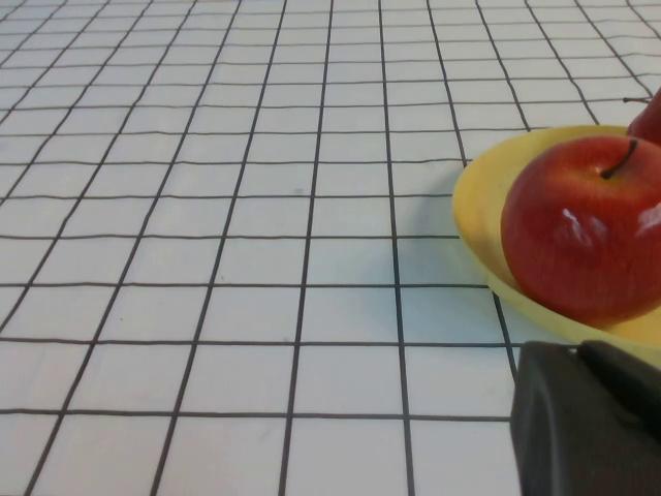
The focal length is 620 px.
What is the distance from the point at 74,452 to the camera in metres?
0.25

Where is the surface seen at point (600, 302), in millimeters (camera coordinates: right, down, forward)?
(111, 19, 255)

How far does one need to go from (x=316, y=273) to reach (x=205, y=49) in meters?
0.33

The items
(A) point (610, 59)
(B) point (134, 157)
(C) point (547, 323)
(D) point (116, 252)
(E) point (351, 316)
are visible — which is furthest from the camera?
(A) point (610, 59)

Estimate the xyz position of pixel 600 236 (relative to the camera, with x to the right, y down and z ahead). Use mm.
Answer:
(106, -8, 244)

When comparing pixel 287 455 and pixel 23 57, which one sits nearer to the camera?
pixel 287 455

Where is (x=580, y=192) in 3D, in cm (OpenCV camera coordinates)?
(10.2, -2.6, 25.1)

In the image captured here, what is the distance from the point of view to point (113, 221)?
0.37 metres

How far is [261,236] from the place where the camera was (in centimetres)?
35.5

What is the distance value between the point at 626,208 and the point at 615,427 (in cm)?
18.0

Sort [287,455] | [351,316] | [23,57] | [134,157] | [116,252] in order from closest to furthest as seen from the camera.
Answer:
[287,455]
[351,316]
[116,252]
[134,157]
[23,57]

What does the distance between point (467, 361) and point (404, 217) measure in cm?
11.0

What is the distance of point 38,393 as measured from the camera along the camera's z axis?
10.95 inches

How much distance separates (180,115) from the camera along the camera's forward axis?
473 millimetres

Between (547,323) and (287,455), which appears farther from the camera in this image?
(547,323)

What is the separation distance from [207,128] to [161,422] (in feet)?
0.83

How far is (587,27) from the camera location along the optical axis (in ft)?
1.83

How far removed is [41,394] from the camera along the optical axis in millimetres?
278

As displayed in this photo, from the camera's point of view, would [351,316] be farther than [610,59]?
No

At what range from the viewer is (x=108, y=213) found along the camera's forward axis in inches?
14.95

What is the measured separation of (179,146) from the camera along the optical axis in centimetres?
43.8

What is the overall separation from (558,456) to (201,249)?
0.29 meters

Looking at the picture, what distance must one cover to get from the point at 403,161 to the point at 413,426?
20.3 cm
